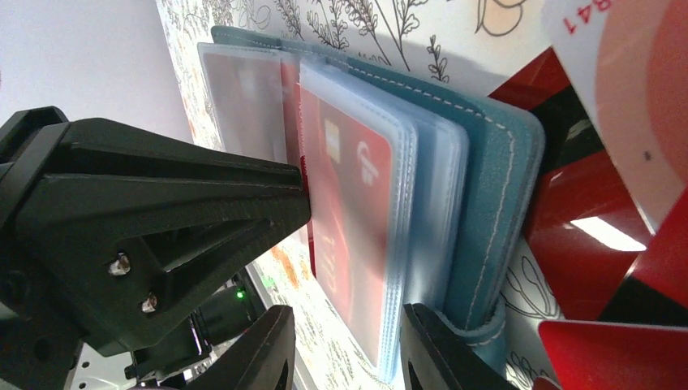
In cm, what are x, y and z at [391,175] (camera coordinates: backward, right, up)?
(-7.5, 1.0, 0.5)

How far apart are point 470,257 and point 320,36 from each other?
3.30 inches

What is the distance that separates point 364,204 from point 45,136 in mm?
108

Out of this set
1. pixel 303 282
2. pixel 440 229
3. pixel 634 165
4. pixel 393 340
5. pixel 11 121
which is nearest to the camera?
pixel 634 165

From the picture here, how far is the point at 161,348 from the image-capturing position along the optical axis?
0.37m

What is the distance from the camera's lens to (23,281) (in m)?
0.09

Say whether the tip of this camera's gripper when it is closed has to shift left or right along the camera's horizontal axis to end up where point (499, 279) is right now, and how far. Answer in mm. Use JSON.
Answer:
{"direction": "right", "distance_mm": 30}

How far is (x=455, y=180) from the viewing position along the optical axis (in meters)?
0.07

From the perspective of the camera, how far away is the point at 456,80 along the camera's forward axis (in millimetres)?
71

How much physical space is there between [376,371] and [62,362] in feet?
0.32

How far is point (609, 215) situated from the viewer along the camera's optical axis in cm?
5.3

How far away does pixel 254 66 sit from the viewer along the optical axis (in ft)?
0.43

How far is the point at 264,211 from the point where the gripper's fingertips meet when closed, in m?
0.05

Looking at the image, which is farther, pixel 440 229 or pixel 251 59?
pixel 251 59

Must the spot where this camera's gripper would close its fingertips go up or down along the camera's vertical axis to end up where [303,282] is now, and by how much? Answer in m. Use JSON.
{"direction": "down", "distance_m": 0.022}

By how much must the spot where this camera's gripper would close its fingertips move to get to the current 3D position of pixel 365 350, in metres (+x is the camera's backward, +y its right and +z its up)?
(-0.024, 0.005, -0.018)

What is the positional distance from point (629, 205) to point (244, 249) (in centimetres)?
11.3

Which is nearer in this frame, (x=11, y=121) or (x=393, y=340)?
(x=393, y=340)

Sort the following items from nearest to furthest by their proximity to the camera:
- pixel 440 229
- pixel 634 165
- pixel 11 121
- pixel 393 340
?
pixel 634 165, pixel 440 229, pixel 393 340, pixel 11 121

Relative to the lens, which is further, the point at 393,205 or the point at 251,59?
the point at 251,59

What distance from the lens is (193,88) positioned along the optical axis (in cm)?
38.8

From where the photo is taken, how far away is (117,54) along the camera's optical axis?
1.592 feet

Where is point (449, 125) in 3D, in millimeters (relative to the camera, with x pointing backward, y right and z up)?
(-63, 19, 13)

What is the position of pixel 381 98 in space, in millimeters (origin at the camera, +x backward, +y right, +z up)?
(-75, 8, 21)

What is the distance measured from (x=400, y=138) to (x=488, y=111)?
1.7 centimetres

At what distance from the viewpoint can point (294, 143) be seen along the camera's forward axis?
0.14 m

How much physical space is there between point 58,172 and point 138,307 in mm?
50
